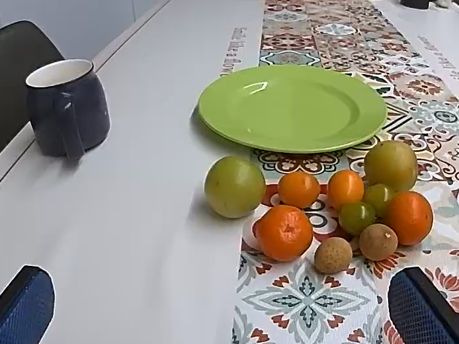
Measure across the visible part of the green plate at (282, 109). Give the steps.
Real size ≈ 21.4 cm
Edges: (198, 109), (385, 109)
Size in pixels = 385 − 198 = 187 px
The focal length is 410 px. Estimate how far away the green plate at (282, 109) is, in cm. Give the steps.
Distance from the camera = focal length × real size ÷ size in pixels = 410 × 21.4 ÷ 187 = 46.9 cm
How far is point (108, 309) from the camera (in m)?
0.259
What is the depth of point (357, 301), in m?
0.253
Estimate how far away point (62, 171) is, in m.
0.402
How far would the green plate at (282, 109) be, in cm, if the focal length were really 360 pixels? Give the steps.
Distance from the camera = focal length × real size ÷ size in pixels = 360 × 21.4 ÷ 187 = 41.2 cm
